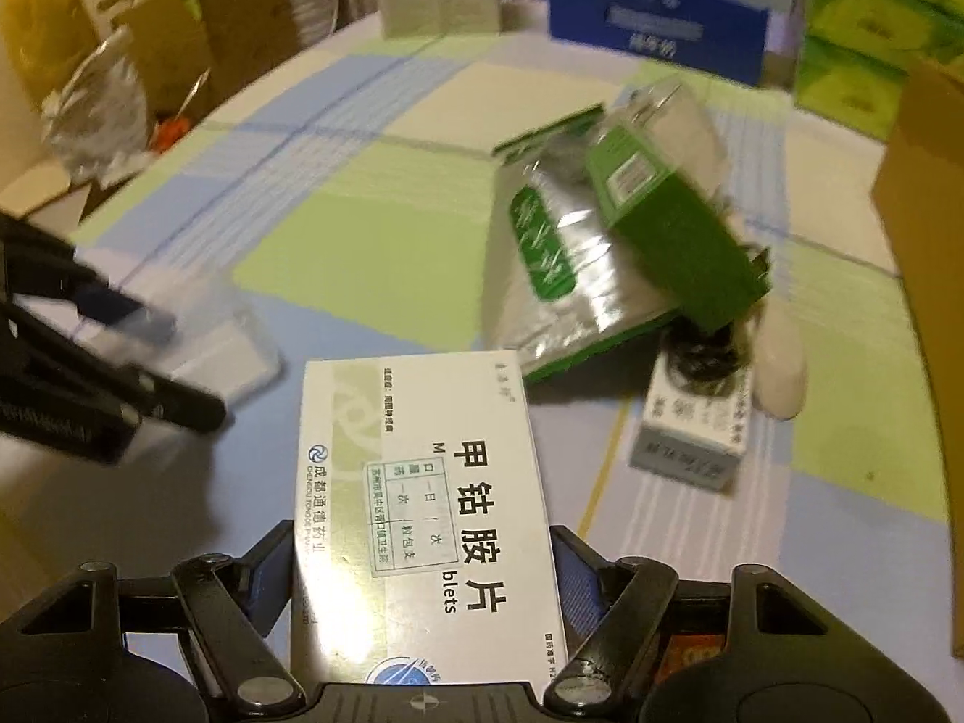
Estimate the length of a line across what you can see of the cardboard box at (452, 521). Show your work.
True size ~ 6.0 cm
Endpoints: (295, 518), (547, 524)
Size in the image = sqrt((547 - 295)**2 + (524 - 518)**2) = 252 px
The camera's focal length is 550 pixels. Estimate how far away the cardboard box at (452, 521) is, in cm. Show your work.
Depth = focal length * true size / size in the image = 550 * 6.0 / 252 = 13.1 cm
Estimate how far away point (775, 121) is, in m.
0.333
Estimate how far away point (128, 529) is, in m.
0.193
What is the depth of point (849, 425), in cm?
18.0
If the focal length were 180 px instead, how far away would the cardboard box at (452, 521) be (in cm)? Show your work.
Depth = focal length * true size / size in the image = 180 * 6.0 / 252 = 4.3 cm
